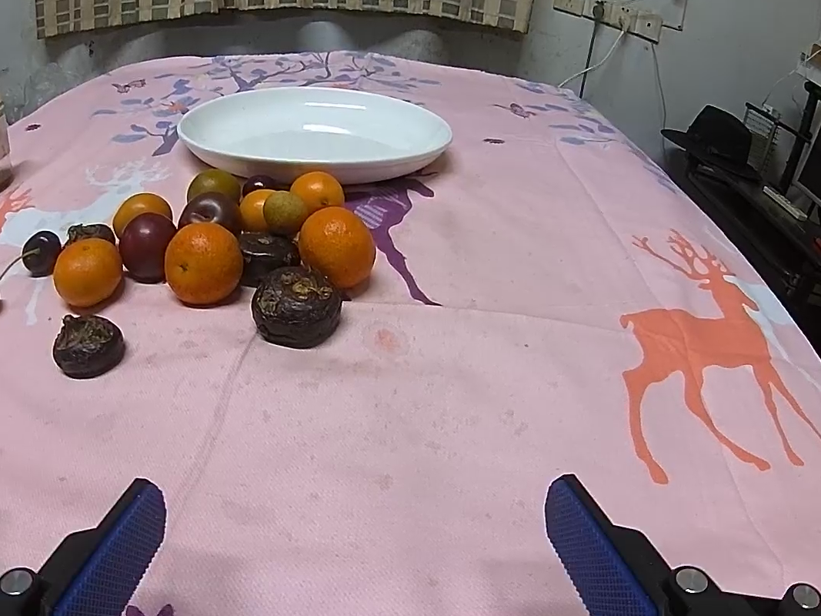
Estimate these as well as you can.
Question: Width across the dark brown fruit located at x=297, y=308, please. Report lengths in cm. Number only.
Answer: 4.3

Question: Which would the camera see as farther away: the white plate located at x=361, y=138 or the dark brown fruit located at x=297, y=308?
Answer: white plate

